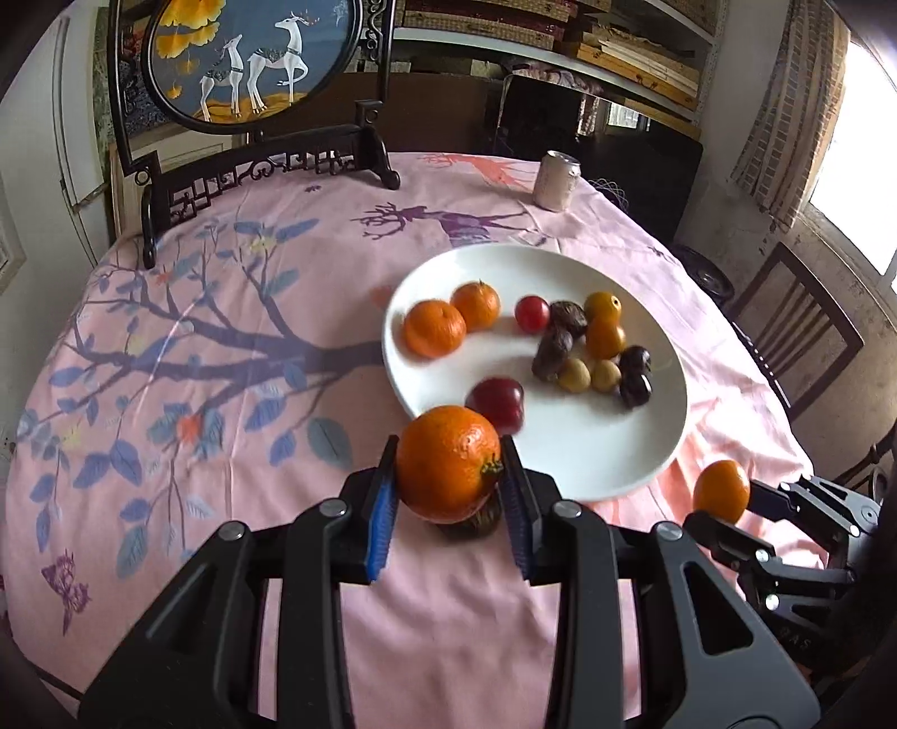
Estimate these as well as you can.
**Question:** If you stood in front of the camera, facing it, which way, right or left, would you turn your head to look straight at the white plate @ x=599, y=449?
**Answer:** Left

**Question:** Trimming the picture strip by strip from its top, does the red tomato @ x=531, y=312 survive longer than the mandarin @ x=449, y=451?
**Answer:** No

